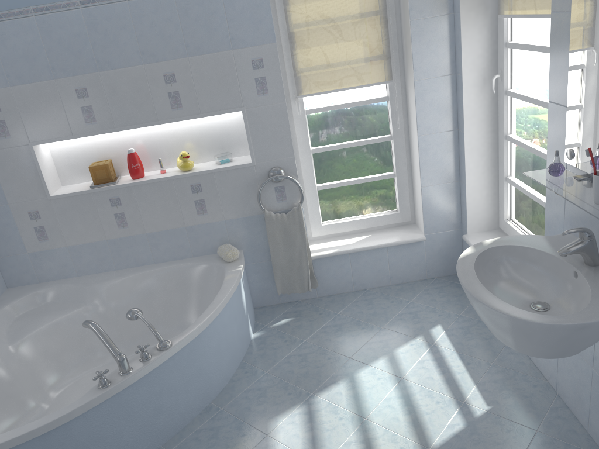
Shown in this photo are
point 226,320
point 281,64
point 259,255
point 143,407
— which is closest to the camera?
point 143,407

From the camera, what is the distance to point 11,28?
9.19ft

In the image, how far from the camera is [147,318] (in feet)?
10.7

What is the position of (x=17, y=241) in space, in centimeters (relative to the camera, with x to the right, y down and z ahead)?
(-177, 11, 325)

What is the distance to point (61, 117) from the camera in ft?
9.82

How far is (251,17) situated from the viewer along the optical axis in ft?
9.38

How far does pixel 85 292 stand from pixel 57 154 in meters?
0.89

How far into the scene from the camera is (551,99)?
203cm

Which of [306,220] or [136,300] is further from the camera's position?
[306,220]

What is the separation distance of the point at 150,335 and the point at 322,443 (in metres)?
1.41

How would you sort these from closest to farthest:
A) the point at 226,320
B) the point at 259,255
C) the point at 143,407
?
the point at 143,407 < the point at 226,320 < the point at 259,255

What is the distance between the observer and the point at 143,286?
3.27 meters

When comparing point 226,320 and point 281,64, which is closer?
point 226,320

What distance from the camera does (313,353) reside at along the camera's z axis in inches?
117

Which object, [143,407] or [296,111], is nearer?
[143,407]

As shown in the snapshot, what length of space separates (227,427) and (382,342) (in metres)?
0.99

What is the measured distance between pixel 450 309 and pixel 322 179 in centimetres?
116

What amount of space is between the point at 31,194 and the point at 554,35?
290 cm

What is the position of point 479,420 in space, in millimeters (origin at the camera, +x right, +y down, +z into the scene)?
(814, 883, 2341)

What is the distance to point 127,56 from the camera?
2.89 metres

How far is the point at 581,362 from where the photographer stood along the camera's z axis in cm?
215

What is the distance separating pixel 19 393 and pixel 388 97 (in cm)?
272

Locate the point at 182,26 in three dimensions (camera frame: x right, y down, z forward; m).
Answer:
(-0.65, -1.09, 2.85)
